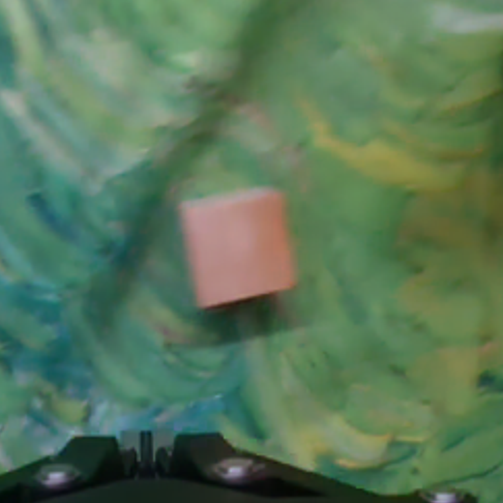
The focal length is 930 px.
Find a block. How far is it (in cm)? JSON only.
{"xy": [232, 222], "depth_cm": 29.3}
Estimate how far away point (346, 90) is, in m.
0.324
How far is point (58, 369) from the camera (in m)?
0.318
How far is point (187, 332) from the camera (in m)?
0.323
